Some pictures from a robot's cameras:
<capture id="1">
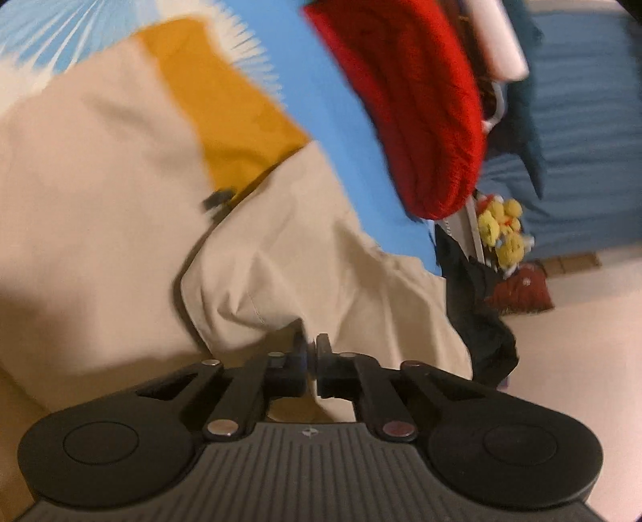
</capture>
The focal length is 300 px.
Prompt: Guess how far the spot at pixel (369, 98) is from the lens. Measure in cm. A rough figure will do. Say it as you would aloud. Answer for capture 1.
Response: fifty centimetres

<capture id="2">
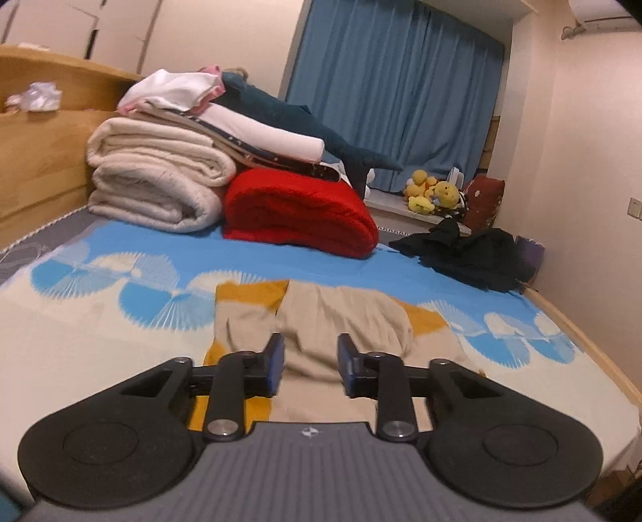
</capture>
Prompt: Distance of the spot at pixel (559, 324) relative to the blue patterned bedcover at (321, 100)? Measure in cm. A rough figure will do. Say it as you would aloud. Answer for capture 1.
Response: one hundred sixty-eight centimetres

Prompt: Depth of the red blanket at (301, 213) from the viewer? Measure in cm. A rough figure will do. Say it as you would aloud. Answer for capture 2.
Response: one hundred four centimetres

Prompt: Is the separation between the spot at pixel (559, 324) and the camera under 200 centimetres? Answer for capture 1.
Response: yep

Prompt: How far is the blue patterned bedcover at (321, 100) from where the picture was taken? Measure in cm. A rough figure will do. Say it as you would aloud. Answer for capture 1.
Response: forty-one centimetres

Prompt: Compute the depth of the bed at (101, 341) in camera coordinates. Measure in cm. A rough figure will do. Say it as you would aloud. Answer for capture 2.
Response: forty-four centimetres

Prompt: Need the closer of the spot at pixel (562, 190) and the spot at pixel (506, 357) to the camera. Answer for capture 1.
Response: the spot at pixel (506, 357)

